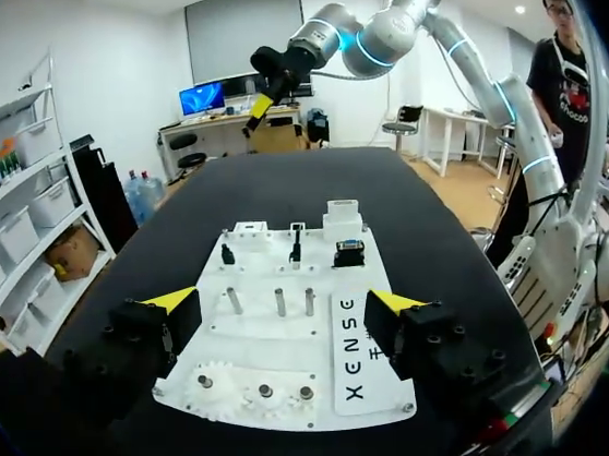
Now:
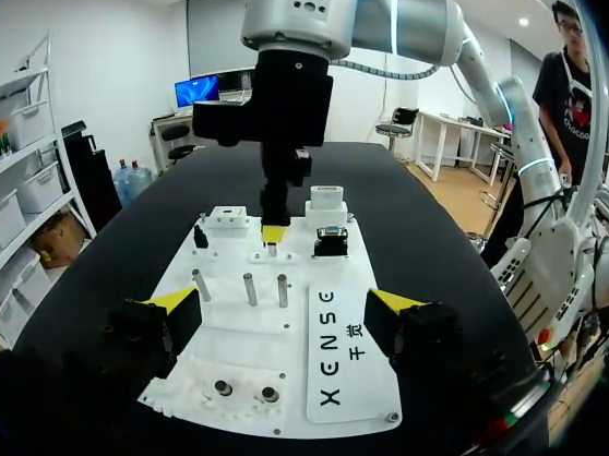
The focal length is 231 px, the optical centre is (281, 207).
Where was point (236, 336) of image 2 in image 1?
[269, 344]
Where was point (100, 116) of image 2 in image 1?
[107, 128]
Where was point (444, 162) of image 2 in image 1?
[451, 156]
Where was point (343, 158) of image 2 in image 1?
[353, 165]
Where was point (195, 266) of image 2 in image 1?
[227, 283]
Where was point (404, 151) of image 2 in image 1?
[411, 147]
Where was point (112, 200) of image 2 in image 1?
[124, 210]
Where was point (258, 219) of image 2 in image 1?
[278, 233]
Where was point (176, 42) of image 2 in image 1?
[177, 50]
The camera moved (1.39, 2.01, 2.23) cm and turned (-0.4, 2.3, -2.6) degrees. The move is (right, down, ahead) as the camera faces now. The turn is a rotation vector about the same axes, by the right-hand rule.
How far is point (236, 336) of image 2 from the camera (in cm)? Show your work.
Match in image 1: (269, 344)
Lens distortion: too large to triangulate
Depth by eye ≈ 18.1 cm
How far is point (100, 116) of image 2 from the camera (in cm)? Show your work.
Match in image 1: (107, 128)
Lens distortion: too large to triangulate
Depth by eye ≈ 157.1 cm
